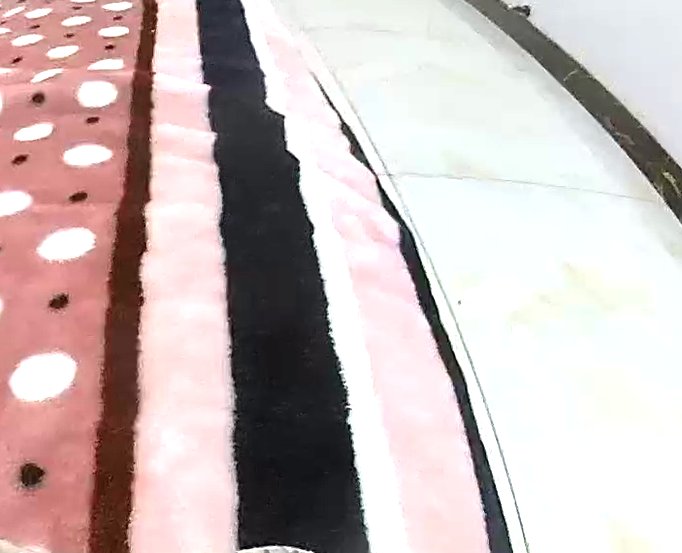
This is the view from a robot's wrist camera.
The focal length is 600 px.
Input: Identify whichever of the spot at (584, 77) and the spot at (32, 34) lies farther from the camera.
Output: Of the spot at (584, 77) and the spot at (32, 34), the one farther from the camera is the spot at (584, 77).
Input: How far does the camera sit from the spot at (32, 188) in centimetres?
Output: The estimated depth of the spot at (32, 188) from the camera is 22.3 cm.
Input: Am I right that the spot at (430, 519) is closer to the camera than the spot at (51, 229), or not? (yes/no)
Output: yes
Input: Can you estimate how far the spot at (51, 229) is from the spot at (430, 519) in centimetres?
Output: The direct distance between the spot at (430, 519) and the spot at (51, 229) works out to 16.6 cm.
